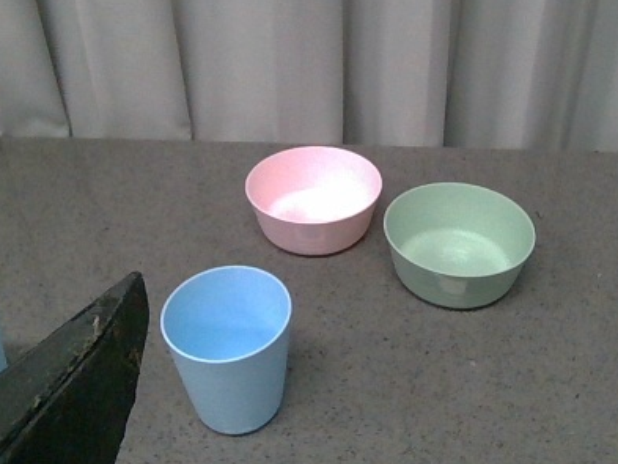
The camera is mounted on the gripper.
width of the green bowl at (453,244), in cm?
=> 11.5
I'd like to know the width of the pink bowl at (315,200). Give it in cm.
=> 11.3
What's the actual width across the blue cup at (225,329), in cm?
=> 7.1
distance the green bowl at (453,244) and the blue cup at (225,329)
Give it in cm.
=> 21.9
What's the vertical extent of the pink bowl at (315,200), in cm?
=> 4.6
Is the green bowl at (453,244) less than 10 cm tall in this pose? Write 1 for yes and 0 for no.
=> 1
